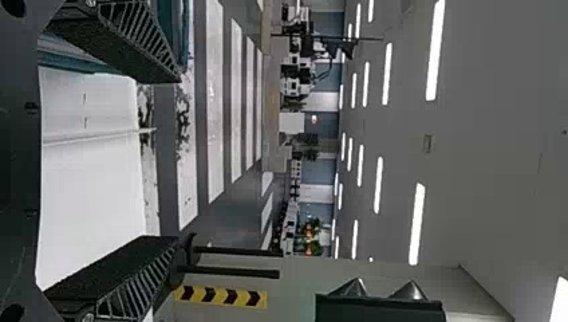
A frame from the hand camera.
Measured from the camera, the farther of pixel x=204, y=54 and pixel x=326, y=30 is pixel x=326, y=30.
Measured from the camera, the farther of pixel x=422, y=196 and pixel x=359, y=212 is pixel x=359, y=212.
Measured from the camera, the farther of pixel x=523, y=192 and pixel x=378, y=282 is pixel x=378, y=282.
From pixel x=204, y=54 to pixel x=490, y=203 it is 299 cm.
The distance between the lens and pixel x=490, y=203 is 252 cm.
The direct distance between pixel x=523, y=192 and pixel x=359, y=212 works out to 628 cm.
